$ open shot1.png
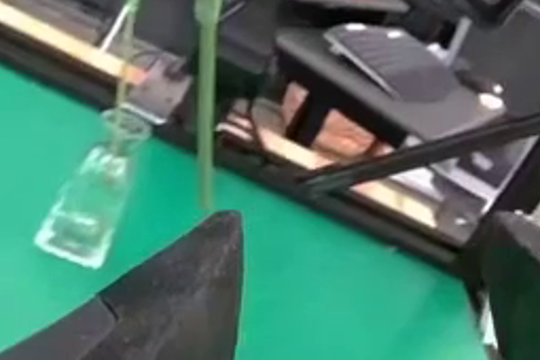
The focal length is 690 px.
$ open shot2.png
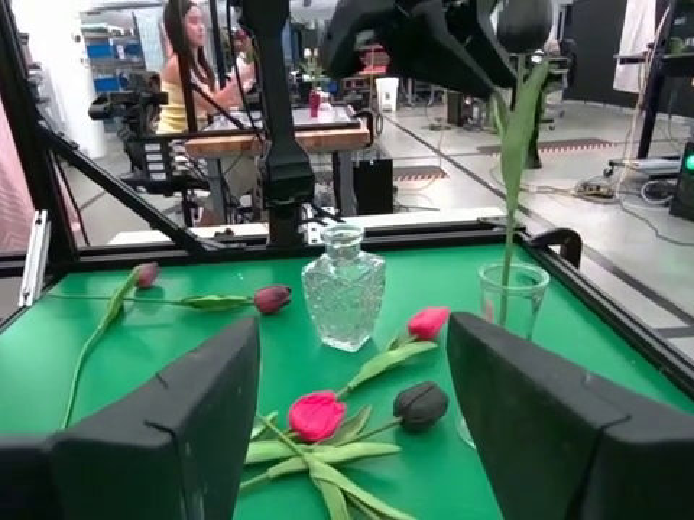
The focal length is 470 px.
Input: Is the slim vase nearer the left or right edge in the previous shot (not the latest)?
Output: Left
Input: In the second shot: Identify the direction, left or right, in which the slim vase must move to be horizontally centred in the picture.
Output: Left
